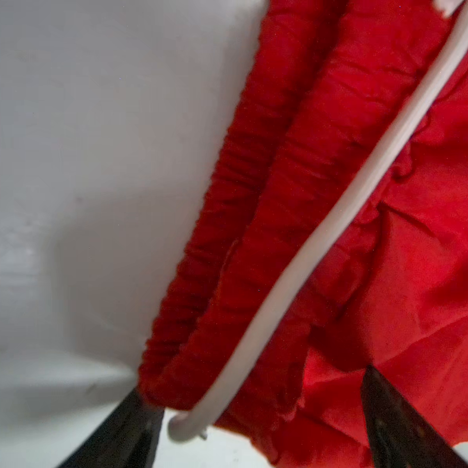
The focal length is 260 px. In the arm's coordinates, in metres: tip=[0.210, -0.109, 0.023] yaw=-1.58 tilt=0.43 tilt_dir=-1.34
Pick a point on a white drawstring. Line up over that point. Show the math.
White drawstring: pixel (444, 65)
Going straight down, the gripper lands at: (244, 349)
Gap right in the picture ≈ 0.047 m
Gap up in the picture ≈ 0.093 m
Picture right, in the arm's axes = (cos(yaw), sin(yaw)) = (cos(-1.58), sin(-1.58)) = (-0.009, -1.000)
Picture up, in the arm's axes = (-sin(yaw), cos(yaw)) = (1.000, -0.009)
Move = gap right · picture right + gap up · picture up = 0.047 · (-0.009, -1.000) + 0.093 · (1.000, -0.009) = (0.093, -0.048) m
Goal = tip + move = (0.210, -0.109) + (0.093, -0.048) = (0.303, -0.157) m
Distance to move = √(0.093² + (-0.048)²) = 0.105 m
Already lined up (within 0.02 m)? 0.105 ≥ 0.02, so no
